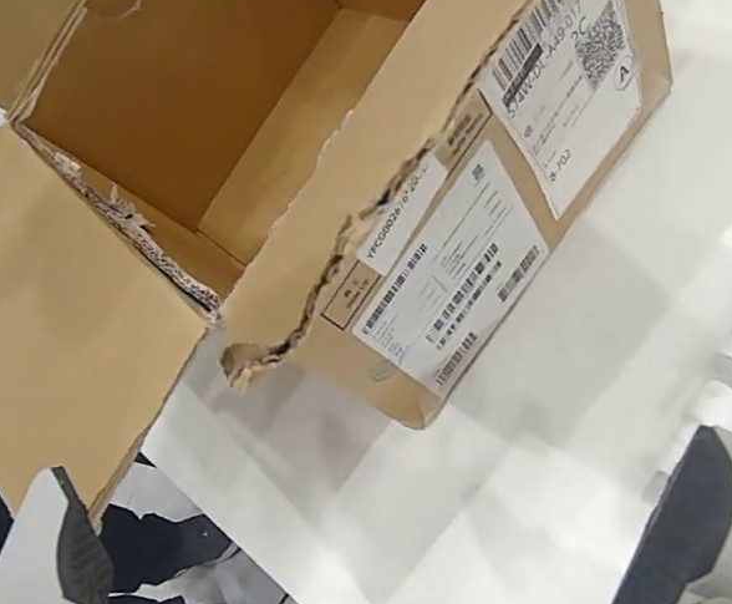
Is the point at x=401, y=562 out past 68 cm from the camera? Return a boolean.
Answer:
False
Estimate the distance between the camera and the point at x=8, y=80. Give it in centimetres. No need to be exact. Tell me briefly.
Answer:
About 42 cm from the camera.
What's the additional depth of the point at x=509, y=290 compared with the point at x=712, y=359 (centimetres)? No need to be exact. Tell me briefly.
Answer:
I'd say 6 cm.
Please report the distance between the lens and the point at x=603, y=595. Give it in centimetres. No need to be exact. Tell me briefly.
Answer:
The depth is 25 cm.
